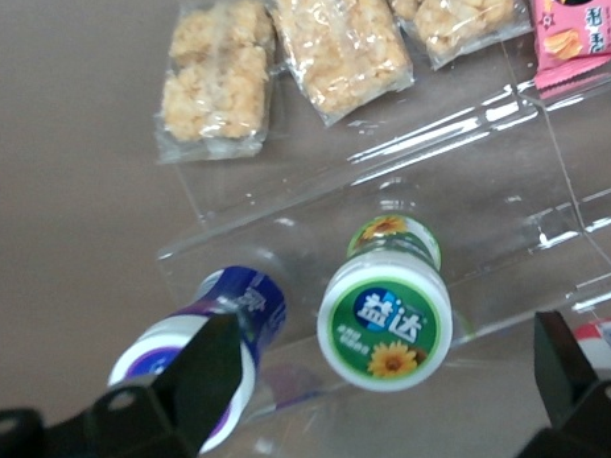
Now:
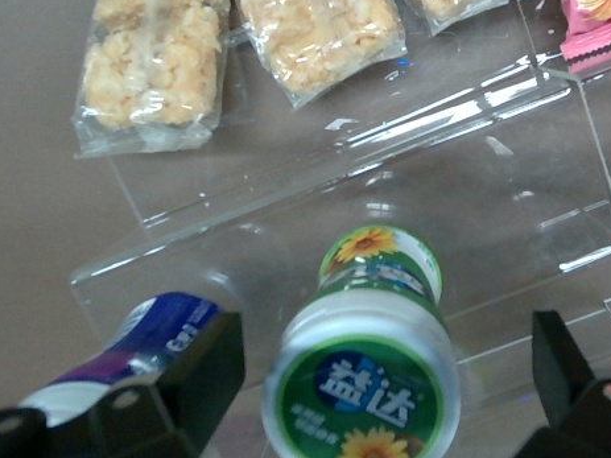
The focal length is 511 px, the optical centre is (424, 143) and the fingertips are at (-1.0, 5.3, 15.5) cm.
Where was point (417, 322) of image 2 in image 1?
[424, 271]
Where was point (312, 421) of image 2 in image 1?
[351, 337]
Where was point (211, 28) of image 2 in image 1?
[262, 63]
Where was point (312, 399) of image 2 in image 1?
[352, 321]
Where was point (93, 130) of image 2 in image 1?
[169, 142]
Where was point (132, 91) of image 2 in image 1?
[201, 112]
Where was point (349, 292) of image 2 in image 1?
[375, 252]
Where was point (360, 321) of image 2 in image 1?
[385, 268]
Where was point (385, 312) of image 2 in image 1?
[401, 263]
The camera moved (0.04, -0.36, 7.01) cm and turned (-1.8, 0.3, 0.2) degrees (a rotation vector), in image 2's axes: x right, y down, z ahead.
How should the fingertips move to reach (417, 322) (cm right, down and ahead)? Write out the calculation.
Match in image 1: (424, 271)
Lens distortion: small
Corrected for the turn = (424, 271) rotated by (1.8, -0.3, -0.2) degrees = (422, 254)
Shift in y = 254 - 322 = -68 px
Pixels from centre = 254 - 143 = 111 px
Depth = (focal length * move down - pixels from centre * move ahead) / shift = (511 * (-0.36) - 111 * 7.01) / (-68) = (-183.96 - 778.11) / (-68) = -962.07 / (-68) = 14.1 cm
Right of the camera = (x - centre x) * depth / focal length = (417 - 424) * 14.1 / 511 = -0.2 cm
Down from the camera = (y - centre y) * depth / focal length = (322 - 143) * 14.1 / 511 = 4.9 cm
From the fingertips = (right, down, depth) - fingertips = (-0.2, 4.9, 14.1) - (-1.0, 5.3, 15.5) = (0.8, -0.4, -1.4) cm
Would the fingertips close on that exact spot? yes
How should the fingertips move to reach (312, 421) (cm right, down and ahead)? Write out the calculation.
Match in image 1: (351, 337)
Lens distortion: small
Corrected for the turn = (351, 337) rotated by (1.8, -0.3, -0.2) degrees = (350, 319)
Shift in y = 319 - 421 = -102 px
Pixels from centre = 319 - 143 = 176 px
Depth = (focal length * move down - pixels from centre * move ahead) / shift = (511 * (-0.36) - 176 * 7.01) / (-102) = (-183.96 - 1233.76) / (-102) = -1417.72 / (-102) = 13.9 cm
Right of the camera = (x - centre x) * depth / focal length = (312 - 424) * 13.9 / 511 = -3.0 cm
Down from the camera = (y - centre y) * depth / focal length = (421 - 143) * 13.9 / 511 = 7.6 cm
From the fingertips = (right, down, depth) - fingertips = (-3.0, 7.6, 13.9) - (-1.0, 5.3, 15.5) = (-2.0, 2.3, -1.6) cm
Would the fingertips close on that exact spot? no
